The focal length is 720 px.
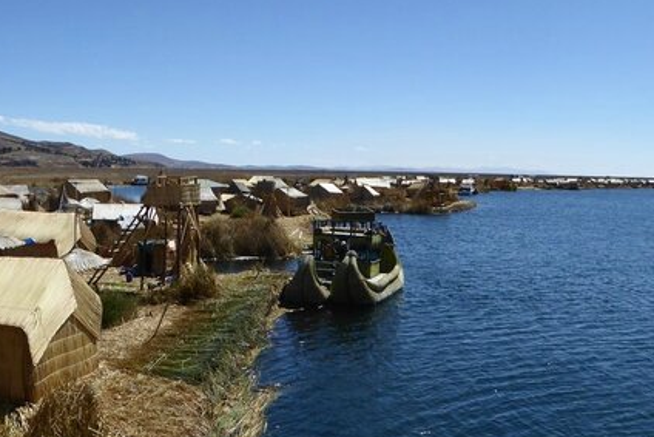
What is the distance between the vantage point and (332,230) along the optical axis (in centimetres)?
3707

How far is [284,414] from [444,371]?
21.0ft

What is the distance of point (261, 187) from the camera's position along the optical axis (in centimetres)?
7435

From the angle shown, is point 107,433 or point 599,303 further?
point 599,303

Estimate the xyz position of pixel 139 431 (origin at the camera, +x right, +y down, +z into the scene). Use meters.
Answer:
(-3.56, 4.04, 13.55)

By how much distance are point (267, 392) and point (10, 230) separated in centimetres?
1629

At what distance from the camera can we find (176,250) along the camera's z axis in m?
30.7

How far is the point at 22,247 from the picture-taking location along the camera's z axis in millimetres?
27790

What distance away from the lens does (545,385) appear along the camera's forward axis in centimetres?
2175

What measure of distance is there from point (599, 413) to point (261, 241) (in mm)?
26413

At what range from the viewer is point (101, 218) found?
40688mm

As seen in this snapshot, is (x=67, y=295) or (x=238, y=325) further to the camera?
(x=238, y=325)

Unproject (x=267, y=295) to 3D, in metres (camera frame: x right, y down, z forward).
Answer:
(-2.55, 3.23, 30.37)

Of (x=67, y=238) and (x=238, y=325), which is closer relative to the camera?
(x=238, y=325)

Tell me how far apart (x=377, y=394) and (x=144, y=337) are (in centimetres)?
711

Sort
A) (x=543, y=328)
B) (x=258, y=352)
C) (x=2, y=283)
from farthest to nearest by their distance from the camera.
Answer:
(x=543, y=328), (x=258, y=352), (x=2, y=283)

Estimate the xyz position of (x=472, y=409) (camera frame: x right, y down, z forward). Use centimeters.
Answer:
(365, 488, 1939)

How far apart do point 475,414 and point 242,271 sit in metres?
20.8

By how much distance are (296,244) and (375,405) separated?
88.1 ft

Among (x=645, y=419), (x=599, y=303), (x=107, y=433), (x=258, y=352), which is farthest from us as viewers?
(x=599, y=303)

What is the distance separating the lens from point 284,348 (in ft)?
81.1

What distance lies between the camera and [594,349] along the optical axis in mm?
25989

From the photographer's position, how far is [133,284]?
2966cm
